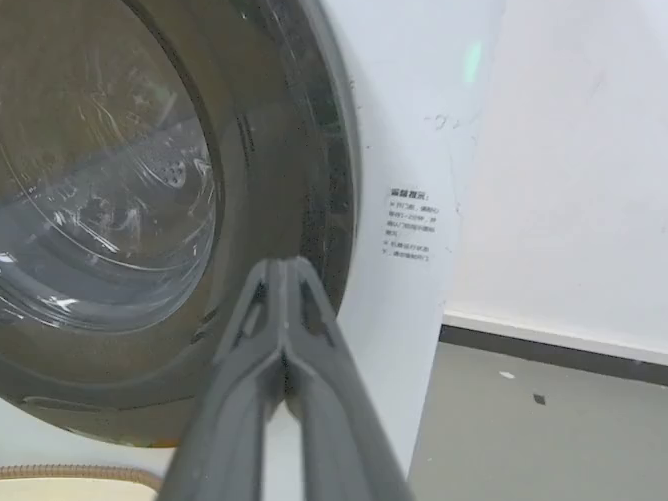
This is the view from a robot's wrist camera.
**Tell me how far into the scene the spot at pixel 365,155 sits, measured from the camera. [meters] Roughly is fine.**
approx. 0.30 metres

**What's the camera's distance to the spot at pixel 94,214 in meters? Roughly is fine.**
approx. 0.42 metres

**depth check: the spot at pixel 91,189 beyond the spot at pixel 361,66? (Y/N)**
Y

**Checking: how far is the spot at pixel 56,392 from my camera right now in meters? Roughly is fine.**
approx. 0.42 metres

**Length of the straight line joining the spot at pixel 365,155 and the spot at pixel 94,214 in meters? Roughly is fine.**
approx. 0.26 metres

